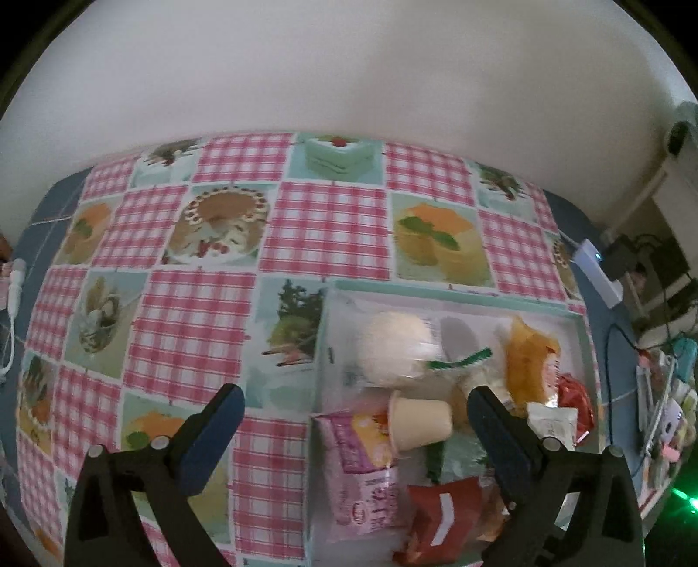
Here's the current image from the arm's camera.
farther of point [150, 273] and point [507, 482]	point [150, 273]
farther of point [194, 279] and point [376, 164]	point [376, 164]
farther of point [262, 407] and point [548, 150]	point [548, 150]
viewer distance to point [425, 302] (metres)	0.228
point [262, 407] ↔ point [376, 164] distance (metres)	0.299
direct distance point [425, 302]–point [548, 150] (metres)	0.391
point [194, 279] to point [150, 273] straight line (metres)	0.061
